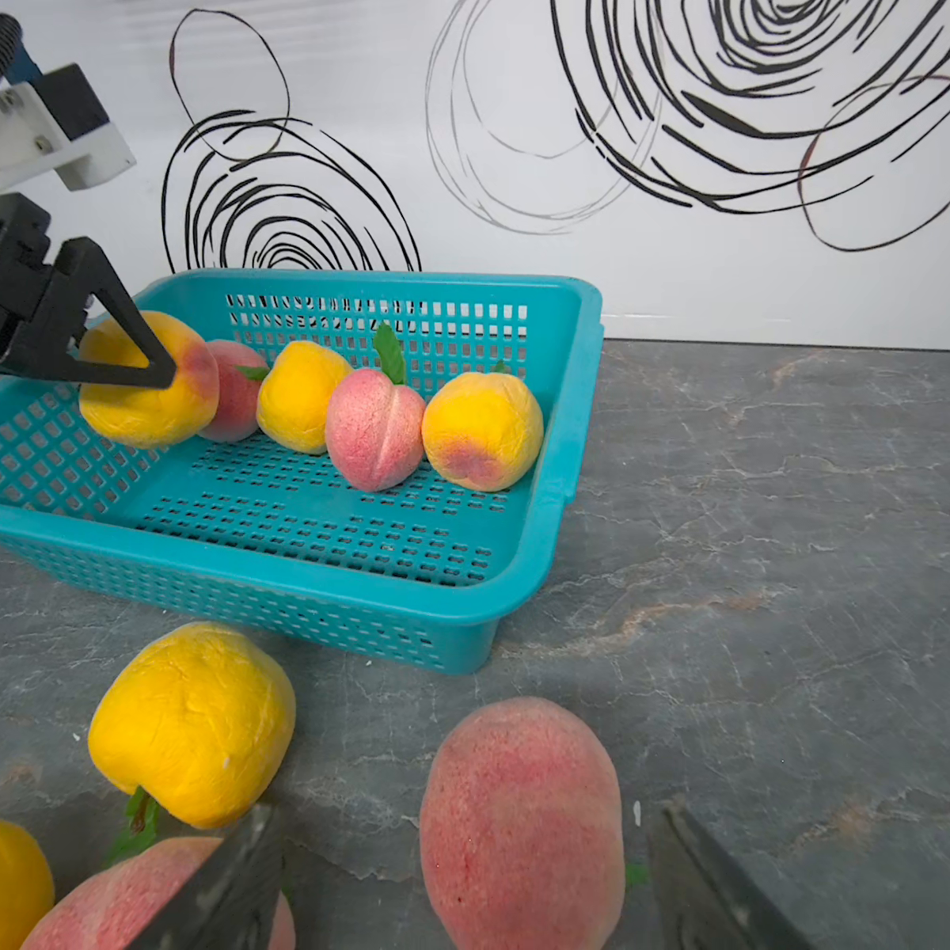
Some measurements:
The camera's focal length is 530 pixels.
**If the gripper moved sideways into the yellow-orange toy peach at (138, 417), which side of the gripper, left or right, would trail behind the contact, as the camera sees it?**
right

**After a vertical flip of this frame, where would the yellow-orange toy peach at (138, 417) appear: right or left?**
left

